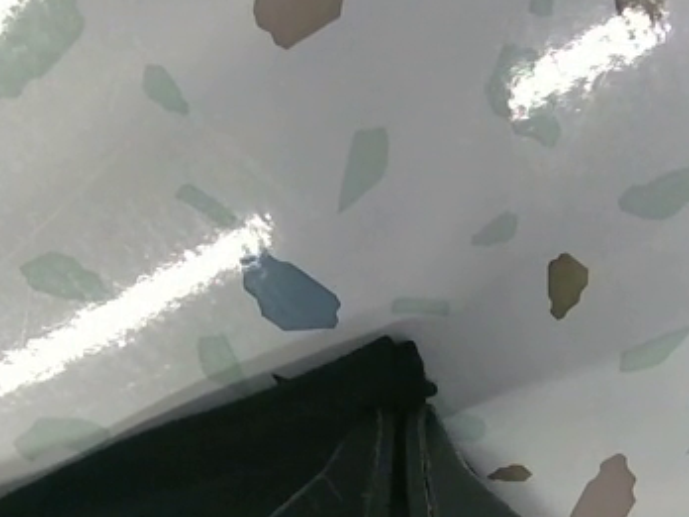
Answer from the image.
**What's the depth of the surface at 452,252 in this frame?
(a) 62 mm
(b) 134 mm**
b

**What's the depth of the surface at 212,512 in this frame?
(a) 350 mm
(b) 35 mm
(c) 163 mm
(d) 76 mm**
c

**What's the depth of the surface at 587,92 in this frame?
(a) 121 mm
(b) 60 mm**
a

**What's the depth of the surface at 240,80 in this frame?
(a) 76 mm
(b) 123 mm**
b

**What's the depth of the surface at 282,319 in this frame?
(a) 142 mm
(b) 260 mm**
a

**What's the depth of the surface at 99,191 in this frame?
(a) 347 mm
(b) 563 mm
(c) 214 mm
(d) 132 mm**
d

